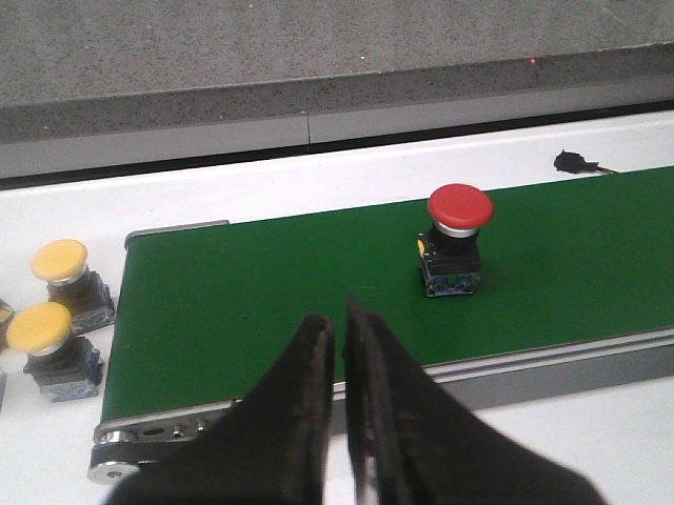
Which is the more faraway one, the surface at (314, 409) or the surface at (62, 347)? the surface at (62, 347)
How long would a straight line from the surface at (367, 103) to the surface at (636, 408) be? roughly 0.362 meters
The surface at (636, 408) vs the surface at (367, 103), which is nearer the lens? the surface at (636, 408)
